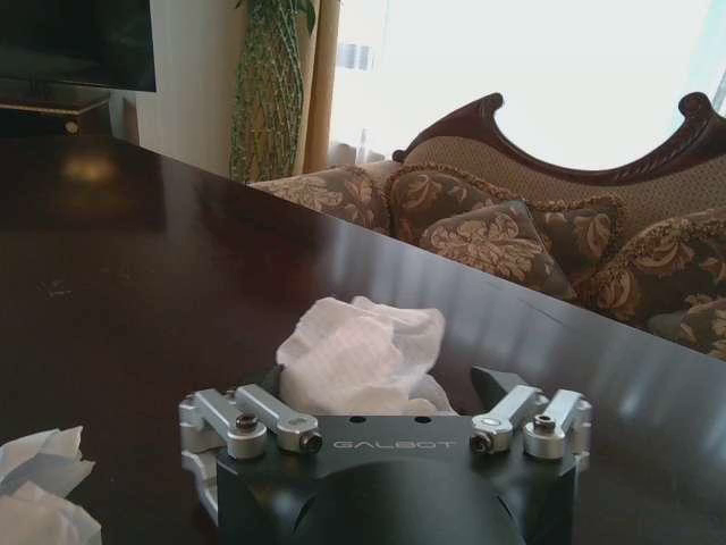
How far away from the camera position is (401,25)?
218.0cm

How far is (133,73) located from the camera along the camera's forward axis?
196.1 centimetres

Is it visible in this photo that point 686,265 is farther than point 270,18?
No

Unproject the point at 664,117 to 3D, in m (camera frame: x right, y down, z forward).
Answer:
(1.169, -0.602, 1.679)

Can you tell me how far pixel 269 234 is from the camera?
35.6cm

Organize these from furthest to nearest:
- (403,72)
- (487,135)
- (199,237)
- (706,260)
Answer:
(403,72) > (487,135) > (706,260) > (199,237)

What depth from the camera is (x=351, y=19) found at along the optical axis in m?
2.357

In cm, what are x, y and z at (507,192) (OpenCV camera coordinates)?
(45.2, -25.0, 134.0)

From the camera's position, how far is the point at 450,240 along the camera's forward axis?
122.6cm

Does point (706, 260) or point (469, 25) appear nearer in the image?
point (706, 260)

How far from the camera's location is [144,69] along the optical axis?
1.965m

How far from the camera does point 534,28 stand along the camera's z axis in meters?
1.834

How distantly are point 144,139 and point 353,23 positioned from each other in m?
1.261

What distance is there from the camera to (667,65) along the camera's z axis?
5.344 feet

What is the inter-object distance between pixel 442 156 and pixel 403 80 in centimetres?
91.5

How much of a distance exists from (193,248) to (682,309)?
112.3 cm

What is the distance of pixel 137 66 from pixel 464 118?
1464 millimetres

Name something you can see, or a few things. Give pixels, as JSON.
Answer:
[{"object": "smaller wad", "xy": [40, 489]}, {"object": "white paper wad", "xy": [362, 355]}]
